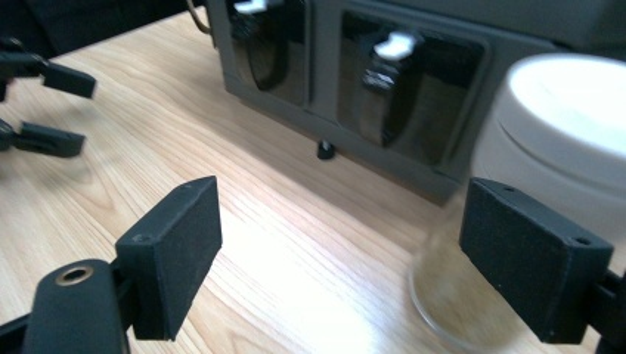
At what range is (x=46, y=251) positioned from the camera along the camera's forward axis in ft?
0.642

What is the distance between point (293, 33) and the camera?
19.3cm

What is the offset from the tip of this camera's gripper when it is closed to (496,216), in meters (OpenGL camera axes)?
(0.038, -0.003, 0.031)

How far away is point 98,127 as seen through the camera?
284mm

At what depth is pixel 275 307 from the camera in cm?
16.7

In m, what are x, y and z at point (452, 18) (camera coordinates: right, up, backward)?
(0.061, 0.069, -0.139)

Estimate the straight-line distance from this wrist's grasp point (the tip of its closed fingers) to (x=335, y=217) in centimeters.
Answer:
9.6

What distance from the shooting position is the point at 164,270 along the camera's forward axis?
65mm

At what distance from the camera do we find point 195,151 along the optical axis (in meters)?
0.256

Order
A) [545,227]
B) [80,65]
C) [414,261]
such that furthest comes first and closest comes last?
[80,65] > [414,261] > [545,227]

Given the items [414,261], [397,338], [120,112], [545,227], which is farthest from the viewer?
[120,112]

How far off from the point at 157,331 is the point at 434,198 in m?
0.180

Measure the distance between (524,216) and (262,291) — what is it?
0.449ft

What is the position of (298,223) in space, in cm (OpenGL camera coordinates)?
(-0.8, -2.9, -20.4)

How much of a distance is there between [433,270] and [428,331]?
3.2 cm

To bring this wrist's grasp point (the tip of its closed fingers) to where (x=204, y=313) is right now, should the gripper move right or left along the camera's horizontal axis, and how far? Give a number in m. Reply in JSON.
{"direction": "left", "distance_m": 0.065}

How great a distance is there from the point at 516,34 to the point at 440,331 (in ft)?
0.446

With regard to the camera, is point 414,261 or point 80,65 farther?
point 80,65

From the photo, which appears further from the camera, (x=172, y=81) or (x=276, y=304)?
(x=172, y=81)

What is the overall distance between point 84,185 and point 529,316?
27.0 cm

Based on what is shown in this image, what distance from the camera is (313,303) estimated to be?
16.8cm

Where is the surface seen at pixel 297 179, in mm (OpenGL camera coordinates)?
(-11, -2, -231)

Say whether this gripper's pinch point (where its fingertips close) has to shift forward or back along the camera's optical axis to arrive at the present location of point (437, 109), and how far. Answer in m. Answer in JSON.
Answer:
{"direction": "forward", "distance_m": 0.048}

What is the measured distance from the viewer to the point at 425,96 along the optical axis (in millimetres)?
159

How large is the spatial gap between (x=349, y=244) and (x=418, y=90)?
9.5 centimetres

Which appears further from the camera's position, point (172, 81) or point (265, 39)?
point (172, 81)

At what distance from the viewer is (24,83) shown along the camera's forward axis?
1.135 feet
